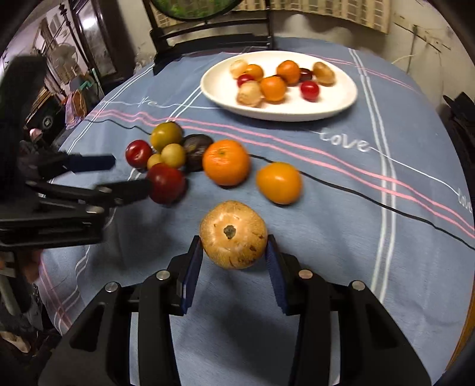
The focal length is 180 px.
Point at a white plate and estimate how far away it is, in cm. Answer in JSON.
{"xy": [218, 85], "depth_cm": 27.8}
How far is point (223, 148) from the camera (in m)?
0.167
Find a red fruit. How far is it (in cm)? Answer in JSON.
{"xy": [139, 152], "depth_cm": 20.5}
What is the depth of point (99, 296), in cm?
5.3
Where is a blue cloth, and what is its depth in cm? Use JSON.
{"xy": [358, 150], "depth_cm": 17.7}
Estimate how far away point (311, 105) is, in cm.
22.8
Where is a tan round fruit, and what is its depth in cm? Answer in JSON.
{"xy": [233, 232], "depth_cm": 10.7}
